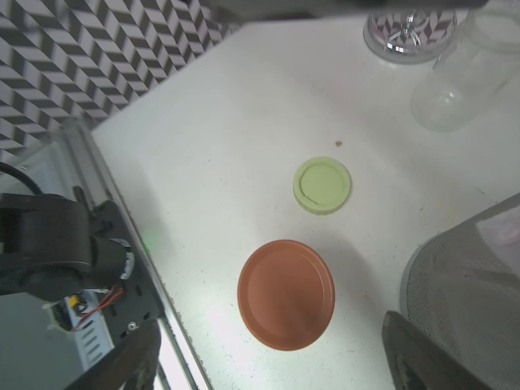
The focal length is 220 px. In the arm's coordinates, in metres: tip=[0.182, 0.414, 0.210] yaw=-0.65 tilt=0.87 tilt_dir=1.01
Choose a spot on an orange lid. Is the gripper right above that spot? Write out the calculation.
Orange lid: pixel (273, 297)
Spot straight below the gripper: (273, 316)
Offset right in the image ≈ 0.001 m
Offset up in the image ≈ 0.014 m
Image right, in the arm's axes = (cos(yaw), sin(yaw)) = (cos(-0.65), sin(-0.65)) = (0.796, -0.605)
Image up, in the arm's axes = (-sin(yaw), cos(yaw)) = (0.605, 0.796)
Move = offset right × image right + offset up × image up = 0.001 × (0.796, -0.605) + 0.014 × (0.605, 0.796) = (0.009, 0.011) m
Goal = tip + move = (0.182, 0.414) + (0.009, 0.011) = (0.191, 0.425) m
Length of the move = √(0.009² + 0.011²) = 0.014 m
Lined up (within 0.02 m)? 0.014 < 0.02, so yes
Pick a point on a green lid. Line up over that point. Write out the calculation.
Green lid: pixel (323, 183)
Spot straight below the gripper: (273, 316)
Offset right in the image ≈ 0.075 m
Offset up in the image ≈ 0.161 m
Image right, in the arm's axes = (cos(yaw), sin(yaw)) = (cos(-0.65), sin(-0.65)) = (0.796, -0.605)
Image up, in the arm's axes = (-sin(yaw), cos(yaw)) = (0.605, 0.796)
Move = offset right × image right + offset up × image up = 0.075 × (0.796, -0.605) + 0.161 × (0.605, 0.796) = (0.157, 0.083) m
Goal = tip + move = (0.182, 0.414) + (0.157, 0.083) = (0.339, 0.497) m
Length of the move = √(0.157² + 0.083²) = 0.178 m
Lined up before the move (within 0.02 m)? 0.178 ≥ 0.02, so no
